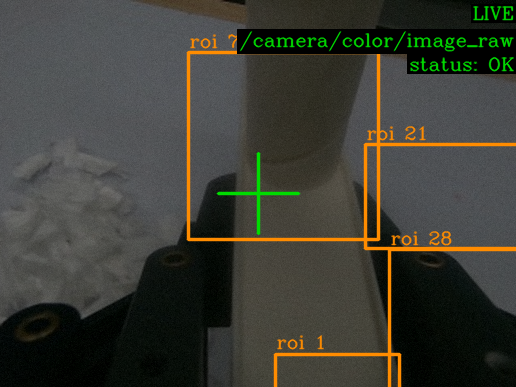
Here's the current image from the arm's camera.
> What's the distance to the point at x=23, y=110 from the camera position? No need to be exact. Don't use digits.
two hundred thirty-two millimetres
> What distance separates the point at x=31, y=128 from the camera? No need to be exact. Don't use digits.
two hundred twenty-one millimetres
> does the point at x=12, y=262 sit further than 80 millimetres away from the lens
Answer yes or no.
yes
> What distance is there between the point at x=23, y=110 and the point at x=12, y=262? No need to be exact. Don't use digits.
one hundred twenty-three millimetres
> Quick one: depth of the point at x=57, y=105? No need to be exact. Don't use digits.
two hundred thirty-nine millimetres
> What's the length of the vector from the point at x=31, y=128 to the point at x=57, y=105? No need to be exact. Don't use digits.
twenty-seven millimetres
